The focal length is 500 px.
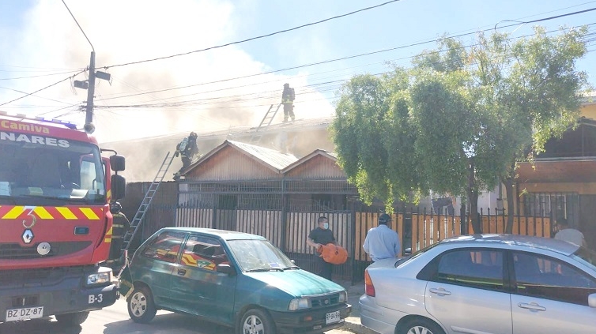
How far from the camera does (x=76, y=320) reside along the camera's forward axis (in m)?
7.24

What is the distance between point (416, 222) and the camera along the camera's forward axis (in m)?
10.3

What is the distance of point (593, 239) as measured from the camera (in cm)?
970

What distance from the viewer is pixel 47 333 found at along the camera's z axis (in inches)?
271

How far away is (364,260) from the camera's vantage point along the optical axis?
10958mm

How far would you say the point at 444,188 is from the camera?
7571mm

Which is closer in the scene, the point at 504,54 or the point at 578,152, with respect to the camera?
the point at 504,54

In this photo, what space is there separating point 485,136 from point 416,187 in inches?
58.7

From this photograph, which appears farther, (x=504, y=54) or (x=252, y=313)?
(x=504, y=54)

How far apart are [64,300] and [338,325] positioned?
358 centimetres

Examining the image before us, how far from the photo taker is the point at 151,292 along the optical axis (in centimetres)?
765

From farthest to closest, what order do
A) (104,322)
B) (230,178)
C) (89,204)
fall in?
(230,178)
(104,322)
(89,204)

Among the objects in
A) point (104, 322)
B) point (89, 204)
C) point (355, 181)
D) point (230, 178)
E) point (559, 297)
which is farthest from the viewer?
point (230, 178)

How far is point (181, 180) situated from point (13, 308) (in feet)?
31.4

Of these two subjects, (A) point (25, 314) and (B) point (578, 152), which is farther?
(B) point (578, 152)

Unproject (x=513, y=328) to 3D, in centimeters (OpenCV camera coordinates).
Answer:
(235, 176, 542)

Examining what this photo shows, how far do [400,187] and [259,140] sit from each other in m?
16.4

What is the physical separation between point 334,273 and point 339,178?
2209 millimetres

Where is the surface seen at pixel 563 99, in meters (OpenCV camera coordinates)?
(4.12, -1.04, 7.74)

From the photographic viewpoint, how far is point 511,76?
7880 millimetres

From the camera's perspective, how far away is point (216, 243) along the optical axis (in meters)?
7.35

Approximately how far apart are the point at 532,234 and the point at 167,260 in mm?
6681

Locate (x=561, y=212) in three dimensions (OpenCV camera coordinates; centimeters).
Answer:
(521, 91, 984)
